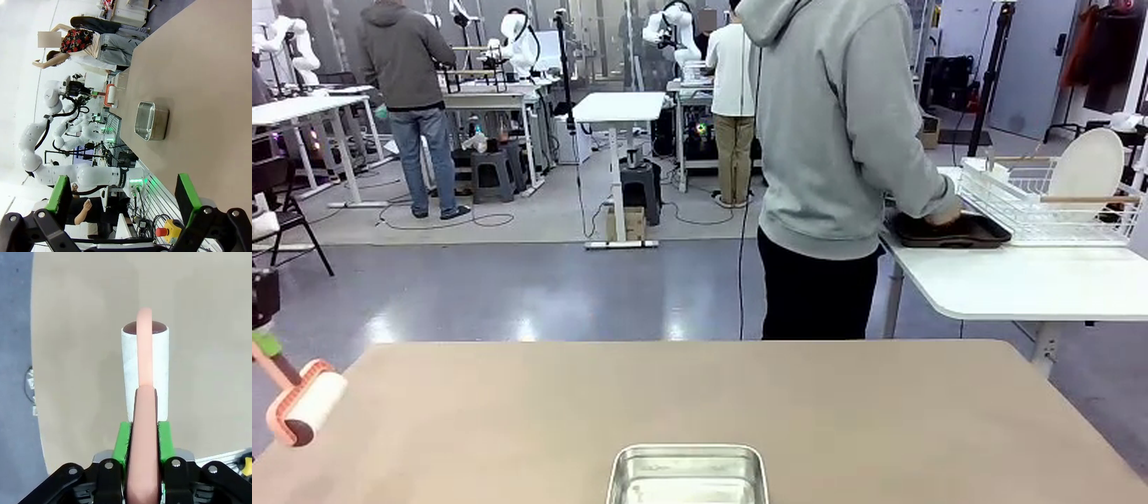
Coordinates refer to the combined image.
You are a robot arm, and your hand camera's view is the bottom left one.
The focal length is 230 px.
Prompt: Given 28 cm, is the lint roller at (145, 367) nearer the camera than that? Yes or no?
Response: Yes.

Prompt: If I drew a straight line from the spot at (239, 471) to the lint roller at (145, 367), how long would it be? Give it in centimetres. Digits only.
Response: 85.4

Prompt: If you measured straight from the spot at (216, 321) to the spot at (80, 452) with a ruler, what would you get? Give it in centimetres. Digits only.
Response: 32.8

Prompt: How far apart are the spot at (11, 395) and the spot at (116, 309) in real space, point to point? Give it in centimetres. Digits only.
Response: 117.4

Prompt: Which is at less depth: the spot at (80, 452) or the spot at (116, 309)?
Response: spot at (116, 309)

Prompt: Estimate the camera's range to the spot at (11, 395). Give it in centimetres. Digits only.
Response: 125.7

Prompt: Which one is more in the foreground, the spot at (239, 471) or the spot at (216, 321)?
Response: spot at (216, 321)

